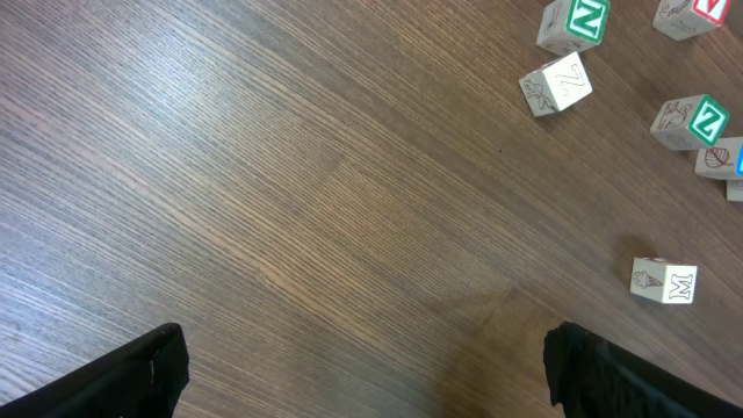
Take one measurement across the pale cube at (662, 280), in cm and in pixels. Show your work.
Actual span ≈ 3.2 cm
Opposite edges: (660, 301), (666, 260)
Span in the image = √((666 - 660)² + (301 - 260)²) = 41 px
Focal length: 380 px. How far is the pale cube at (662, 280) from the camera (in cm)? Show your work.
Depth = focal length · actual span / span in the image = 380 · 3.2 / 41 = 29.7 cm
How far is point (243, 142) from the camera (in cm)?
24.1
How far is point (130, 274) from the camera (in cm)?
23.3
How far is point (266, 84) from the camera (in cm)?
24.1
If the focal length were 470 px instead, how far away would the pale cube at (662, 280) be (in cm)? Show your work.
Depth = focal length · actual span / span in the image = 470 · 3.2 / 41 = 36.7 cm
